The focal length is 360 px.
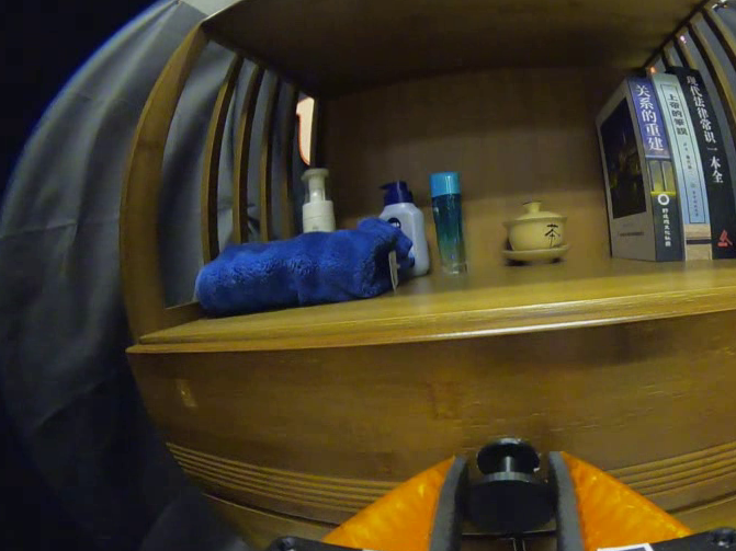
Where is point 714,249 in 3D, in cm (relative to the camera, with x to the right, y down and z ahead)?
(33.9, -4.6, 23.7)

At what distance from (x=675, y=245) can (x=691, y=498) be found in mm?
283

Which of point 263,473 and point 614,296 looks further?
point 263,473

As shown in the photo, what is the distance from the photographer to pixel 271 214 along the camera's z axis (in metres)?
0.463

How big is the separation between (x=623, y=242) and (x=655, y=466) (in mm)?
354

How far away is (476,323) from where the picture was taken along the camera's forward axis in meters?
0.150

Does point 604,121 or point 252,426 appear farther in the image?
point 604,121

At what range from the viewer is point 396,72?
0.510 metres

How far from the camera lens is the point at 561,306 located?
138mm

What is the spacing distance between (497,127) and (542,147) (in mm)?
78

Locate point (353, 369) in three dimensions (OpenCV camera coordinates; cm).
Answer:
(-0.9, 5.1, 17.0)

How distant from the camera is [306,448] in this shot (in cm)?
18.5

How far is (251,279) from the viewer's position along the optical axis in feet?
0.930

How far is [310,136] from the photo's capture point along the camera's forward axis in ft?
1.867

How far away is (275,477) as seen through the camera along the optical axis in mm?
196

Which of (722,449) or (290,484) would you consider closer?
(722,449)

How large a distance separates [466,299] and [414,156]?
0.410m

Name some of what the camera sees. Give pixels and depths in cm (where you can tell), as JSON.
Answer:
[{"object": "slim blue tube", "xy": [446, 219], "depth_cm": 44.5}, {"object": "cabinet", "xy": [498, 19]}, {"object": "worktop", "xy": [672, 286]}, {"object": "rolled blue towel", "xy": [294, 270], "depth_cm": 27.4}, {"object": "drawer", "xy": [409, 412], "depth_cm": 16.1}, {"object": "white bottle", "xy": [404, 219]}]
